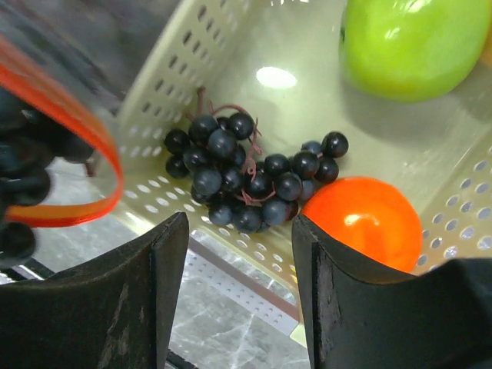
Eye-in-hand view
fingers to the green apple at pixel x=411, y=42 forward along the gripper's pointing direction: 7.0cm
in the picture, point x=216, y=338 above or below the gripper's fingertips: below
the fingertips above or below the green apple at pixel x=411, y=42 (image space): below
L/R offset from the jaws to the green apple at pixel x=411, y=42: right: 8.4cm
